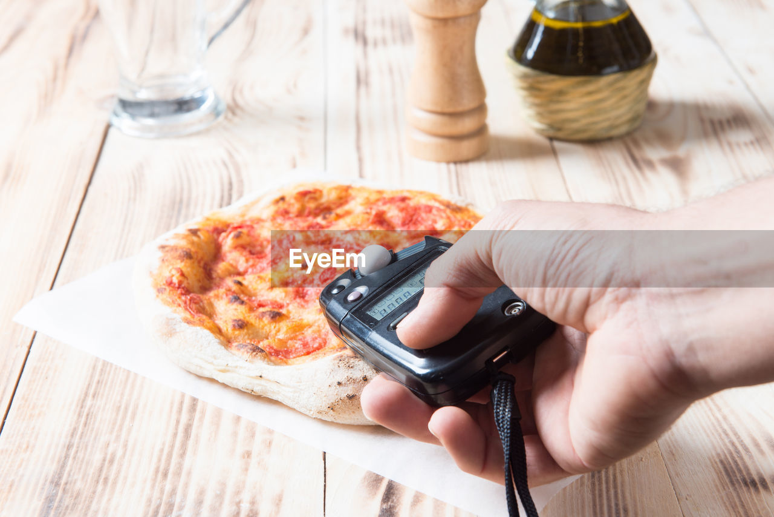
> teleop here, will the black stopwatch located at [445, 362] fit between the pads at 4.2 cm open? Answer in JSON.
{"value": false}
> Need the farther of the pizza located at [271, 301] and the black stopwatch located at [445, 362] from the camera. Answer in JSON.
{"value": "pizza"}
> Not the pixel distance, the real one: how far is the pizza located at [271, 301] from the black stopwatch located at [445, 362], in centimeters? Answer in JSON.
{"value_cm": 12.9}
